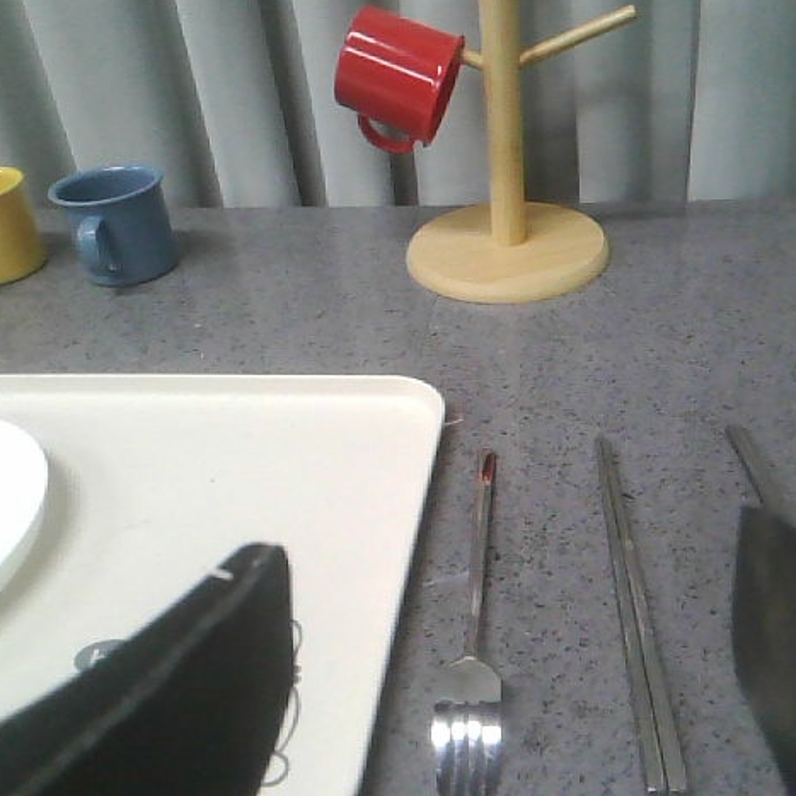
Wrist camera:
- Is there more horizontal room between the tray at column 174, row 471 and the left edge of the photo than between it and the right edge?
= no
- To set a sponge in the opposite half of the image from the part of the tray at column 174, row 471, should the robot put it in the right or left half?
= right
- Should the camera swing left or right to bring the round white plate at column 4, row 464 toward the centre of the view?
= left
